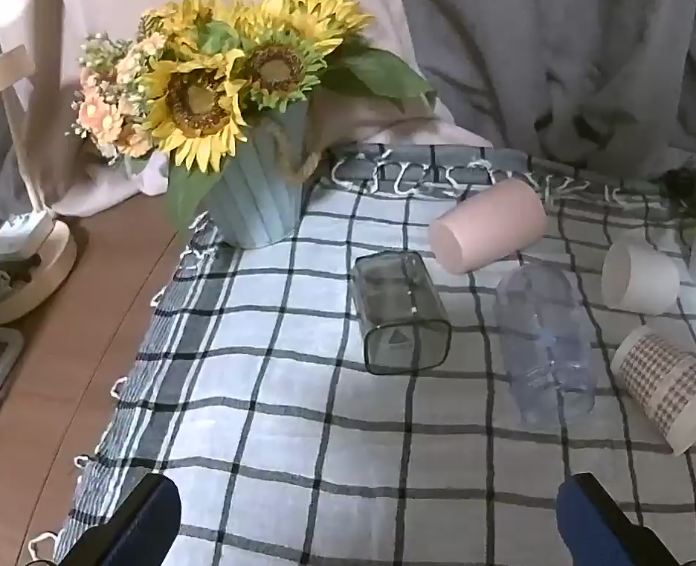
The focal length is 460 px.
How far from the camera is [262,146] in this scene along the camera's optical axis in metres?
0.40

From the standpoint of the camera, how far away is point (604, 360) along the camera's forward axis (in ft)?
1.16

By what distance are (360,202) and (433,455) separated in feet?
1.09

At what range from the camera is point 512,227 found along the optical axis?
1.385 ft

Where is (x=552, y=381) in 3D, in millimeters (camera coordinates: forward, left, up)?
(340, -167, -77)

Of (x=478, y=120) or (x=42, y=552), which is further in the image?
(x=478, y=120)

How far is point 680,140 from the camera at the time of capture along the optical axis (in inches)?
19.49

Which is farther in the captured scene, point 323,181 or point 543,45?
point 323,181

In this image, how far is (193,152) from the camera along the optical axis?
337mm

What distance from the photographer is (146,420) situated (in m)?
0.33

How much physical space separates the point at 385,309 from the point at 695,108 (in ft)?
1.67

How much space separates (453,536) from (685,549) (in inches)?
7.10

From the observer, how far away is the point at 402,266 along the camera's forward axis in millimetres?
372

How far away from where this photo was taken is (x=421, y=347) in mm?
375

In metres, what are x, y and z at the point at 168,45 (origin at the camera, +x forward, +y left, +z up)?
(0.304, 0.139, 0.189)

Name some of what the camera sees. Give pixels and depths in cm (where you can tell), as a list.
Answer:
- pink cup (489,225): 41.7 cm
- white cup (642,277): 35.4 cm
- dark smoky square tumbler (400,311): 33.2 cm
- desk lamp (53,268): 47.2 cm
- clear bluish tumbler (549,341)
- houndstooth paper cup (668,390): 26.9 cm

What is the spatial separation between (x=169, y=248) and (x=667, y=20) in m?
0.61

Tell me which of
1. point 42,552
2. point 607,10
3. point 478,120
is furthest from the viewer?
point 478,120
